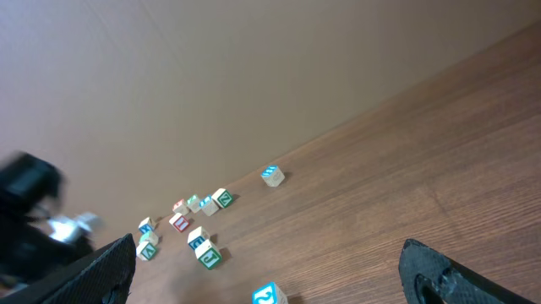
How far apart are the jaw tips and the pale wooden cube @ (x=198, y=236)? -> ~435 millimeters.
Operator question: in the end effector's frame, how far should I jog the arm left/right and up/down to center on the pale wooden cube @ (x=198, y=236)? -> Left: 128 millimeters, down: 273 millimeters.
